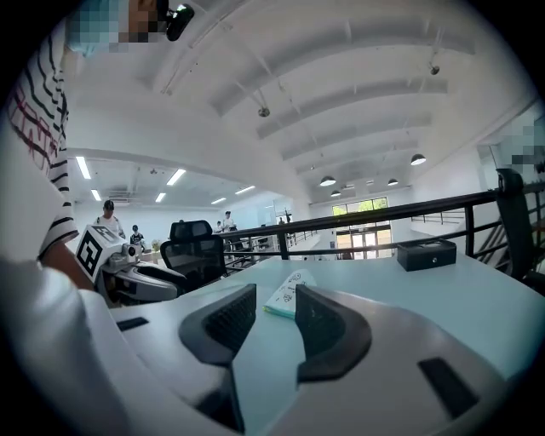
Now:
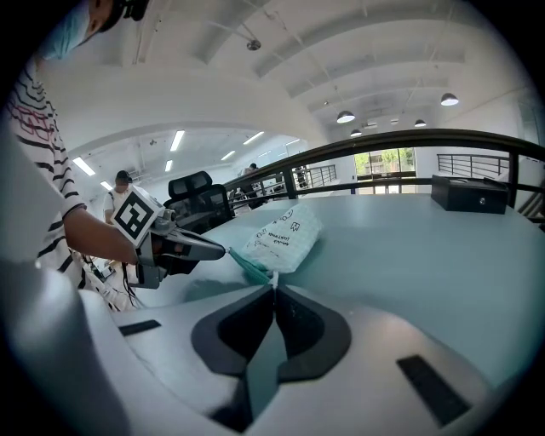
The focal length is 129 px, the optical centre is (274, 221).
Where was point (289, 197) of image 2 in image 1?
[282, 257]
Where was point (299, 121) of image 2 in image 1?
[287, 181]
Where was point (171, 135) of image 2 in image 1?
[172, 171]
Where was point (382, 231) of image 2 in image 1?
[359, 291]
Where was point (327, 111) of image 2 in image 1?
[312, 174]
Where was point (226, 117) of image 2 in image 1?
[226, 169]
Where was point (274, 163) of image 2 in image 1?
[271, 227]
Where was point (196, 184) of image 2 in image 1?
[196, 231]
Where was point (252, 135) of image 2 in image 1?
[244, 188]
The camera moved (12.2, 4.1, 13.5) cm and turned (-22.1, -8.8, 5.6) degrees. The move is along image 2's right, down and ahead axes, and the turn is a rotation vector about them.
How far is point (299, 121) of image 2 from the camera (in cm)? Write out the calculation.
Match in image 1: (287, 181)
Lens distortion: too large to triangulate
Depth by eye ≈ 378.2 cm
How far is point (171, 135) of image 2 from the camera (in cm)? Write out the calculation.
Match in image 1: (172, 171)
Lens distortion: too large to triangulate
Depth by eye ≈ 282.2 cm
